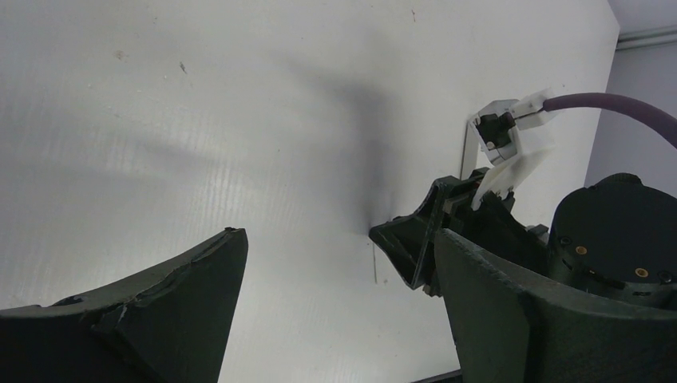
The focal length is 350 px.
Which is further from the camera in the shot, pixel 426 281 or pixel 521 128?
pixel 426 281

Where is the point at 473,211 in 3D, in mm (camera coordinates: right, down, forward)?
(93, 12, 249)

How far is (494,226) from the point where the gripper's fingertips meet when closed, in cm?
14.5

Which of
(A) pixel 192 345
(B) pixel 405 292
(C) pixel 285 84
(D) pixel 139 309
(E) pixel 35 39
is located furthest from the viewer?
(B) pixel 405 292

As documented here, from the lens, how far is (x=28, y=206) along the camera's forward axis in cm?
19.1

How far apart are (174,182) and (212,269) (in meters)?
0.15

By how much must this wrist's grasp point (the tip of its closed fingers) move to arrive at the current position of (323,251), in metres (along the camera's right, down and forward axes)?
(-0.017, 0.034, 0.173)

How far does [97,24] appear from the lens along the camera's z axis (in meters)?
0.20

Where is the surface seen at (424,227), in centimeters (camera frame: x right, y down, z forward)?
(6.7, 2.7, 28.8)

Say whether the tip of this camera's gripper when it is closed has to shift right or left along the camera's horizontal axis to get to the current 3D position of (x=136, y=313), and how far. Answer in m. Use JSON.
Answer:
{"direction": "left", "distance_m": 0.042}

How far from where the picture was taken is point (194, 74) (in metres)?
0.23

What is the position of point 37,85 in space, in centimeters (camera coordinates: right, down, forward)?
(-16.7, -5.9, 18.6)

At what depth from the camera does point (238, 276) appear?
0.453ft

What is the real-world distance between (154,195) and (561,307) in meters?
0.23

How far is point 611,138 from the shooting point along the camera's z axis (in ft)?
2.42

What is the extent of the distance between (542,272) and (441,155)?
21.2 centimetres

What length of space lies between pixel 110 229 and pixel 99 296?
0.548ft

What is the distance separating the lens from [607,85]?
77.2 centimetres

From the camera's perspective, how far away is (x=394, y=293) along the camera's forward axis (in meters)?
0.39

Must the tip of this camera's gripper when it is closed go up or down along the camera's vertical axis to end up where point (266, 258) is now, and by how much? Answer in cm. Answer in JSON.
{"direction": "down", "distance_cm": 3.5}

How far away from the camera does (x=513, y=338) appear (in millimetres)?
81

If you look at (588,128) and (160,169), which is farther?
(588,128)

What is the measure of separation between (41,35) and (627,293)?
13.08 inches

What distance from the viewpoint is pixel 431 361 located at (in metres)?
0.46

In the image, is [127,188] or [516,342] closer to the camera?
[516,342]

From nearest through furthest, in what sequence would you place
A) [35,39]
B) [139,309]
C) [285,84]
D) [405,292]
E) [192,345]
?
1. [139,309]
2. [192,345]
3. [35,39]
4. [285,84]
5. [405,292]

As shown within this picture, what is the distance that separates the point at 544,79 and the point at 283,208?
49.3 centimetres
